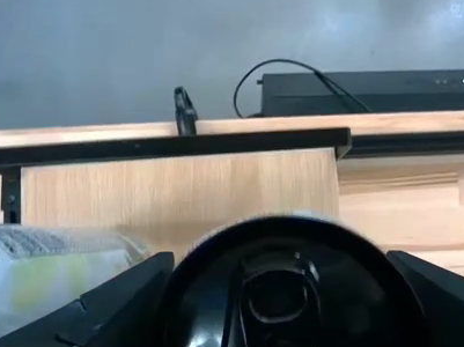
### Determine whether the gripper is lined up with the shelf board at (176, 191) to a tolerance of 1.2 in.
No.

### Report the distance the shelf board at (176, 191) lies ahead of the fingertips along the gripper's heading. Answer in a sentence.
In the pointing direction, the distance still to close between the jaws and the shelf board at (176, 191) is 12.3 cm.

